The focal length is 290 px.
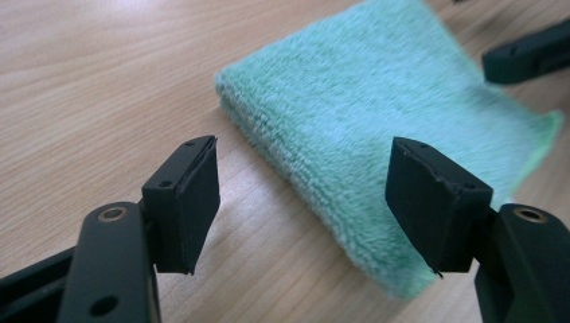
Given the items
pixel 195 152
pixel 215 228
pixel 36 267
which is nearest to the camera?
pixel 36 267

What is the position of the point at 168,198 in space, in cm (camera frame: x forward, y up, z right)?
(6.9, -0.9, -2.8)

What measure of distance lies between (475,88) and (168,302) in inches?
7.47

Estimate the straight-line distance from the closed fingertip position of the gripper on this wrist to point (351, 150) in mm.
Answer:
21

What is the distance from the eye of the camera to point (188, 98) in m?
0.153

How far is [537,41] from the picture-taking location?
0.128m

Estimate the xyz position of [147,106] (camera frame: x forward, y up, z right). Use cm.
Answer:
(14.9, 2.8, -7.1)

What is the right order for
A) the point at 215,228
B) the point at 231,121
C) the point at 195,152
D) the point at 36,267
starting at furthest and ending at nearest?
the point at 231,121
the point at 215,228
the point at 195,152
the point at 36,267

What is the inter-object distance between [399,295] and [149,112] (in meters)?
0.138

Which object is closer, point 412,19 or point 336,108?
point 336,108

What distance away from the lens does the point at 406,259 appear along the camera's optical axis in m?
0.100

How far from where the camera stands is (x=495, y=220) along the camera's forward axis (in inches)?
2.70

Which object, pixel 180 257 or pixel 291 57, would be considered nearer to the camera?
pixel 180 257

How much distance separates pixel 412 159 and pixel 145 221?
76 millimetres

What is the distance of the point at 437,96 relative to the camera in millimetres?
156

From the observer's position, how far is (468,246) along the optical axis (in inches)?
2.89

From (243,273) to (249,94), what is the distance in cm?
7.6

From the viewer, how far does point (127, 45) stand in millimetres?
163

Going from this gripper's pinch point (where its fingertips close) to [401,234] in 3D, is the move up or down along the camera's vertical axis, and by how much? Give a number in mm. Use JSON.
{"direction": "down", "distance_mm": 24}

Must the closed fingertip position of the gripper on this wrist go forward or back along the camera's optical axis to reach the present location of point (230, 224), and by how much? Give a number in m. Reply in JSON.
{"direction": "forward", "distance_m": 0.018}

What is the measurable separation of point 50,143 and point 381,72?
0.166 m

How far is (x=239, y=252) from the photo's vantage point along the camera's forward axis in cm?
12.5

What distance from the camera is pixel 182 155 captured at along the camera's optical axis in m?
0.086

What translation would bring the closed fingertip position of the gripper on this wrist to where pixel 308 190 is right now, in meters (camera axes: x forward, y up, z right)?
(0.001, -0.009, -0.001)

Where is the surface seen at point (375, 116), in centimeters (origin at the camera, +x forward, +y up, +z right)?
(13.7, 2.1, 4.2)

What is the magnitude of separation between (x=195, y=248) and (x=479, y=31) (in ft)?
0.744

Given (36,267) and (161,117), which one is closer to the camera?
(36,267)
